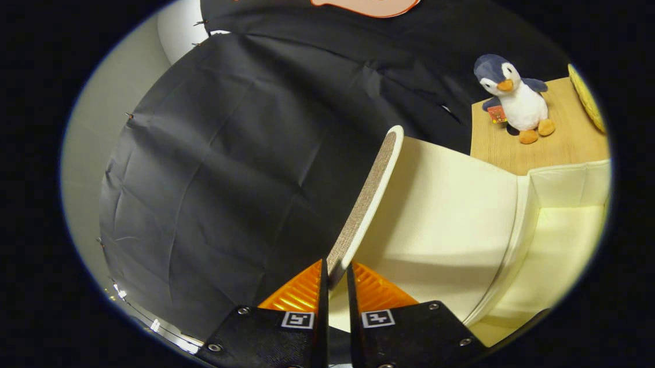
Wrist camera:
Measured from the camera, the spot at (329, 74) is 63.9 centimeters away.
The 3D distance between the spot at (459, 61) and the spot at (405, 107) comes to 34.4 centimeters.
The spot at (196, 280) is at a depth of 52.7 centimeters.
Looking through the camera, the spot at (411, 126) is about 66.4 centimeters away.
The z-distance from the camera to the spot at (238, 121) is 61.5 centimeters.
The spot at (405, 107) lies at roughly 64.5 centimeters from the camera.
